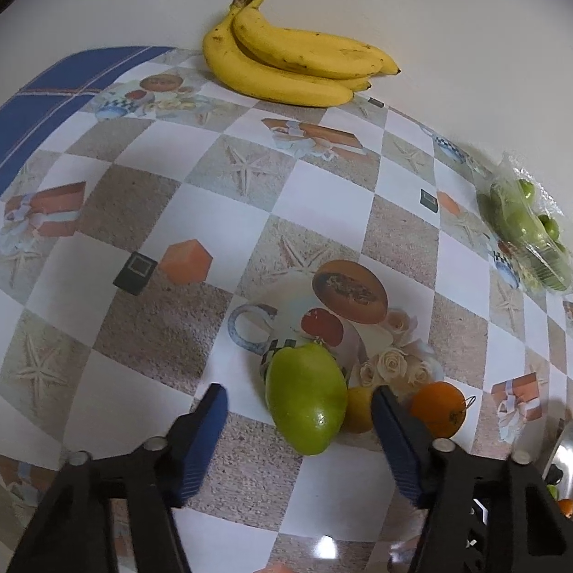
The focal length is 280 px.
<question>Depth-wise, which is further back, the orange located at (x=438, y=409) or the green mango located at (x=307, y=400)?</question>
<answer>orange</answer>
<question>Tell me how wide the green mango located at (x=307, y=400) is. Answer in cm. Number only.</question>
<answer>3.8</answer>
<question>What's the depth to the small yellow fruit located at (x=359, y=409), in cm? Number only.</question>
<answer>13.6</answer>
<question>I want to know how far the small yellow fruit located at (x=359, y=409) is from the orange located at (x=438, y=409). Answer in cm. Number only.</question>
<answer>4.8</answer>
